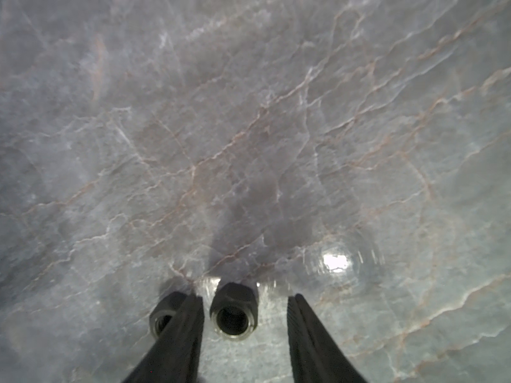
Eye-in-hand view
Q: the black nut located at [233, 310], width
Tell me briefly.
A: Approximately 0.022 m.
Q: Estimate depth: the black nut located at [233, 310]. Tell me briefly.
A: The black nut located at [233, 310] sits about 0.104 m away.
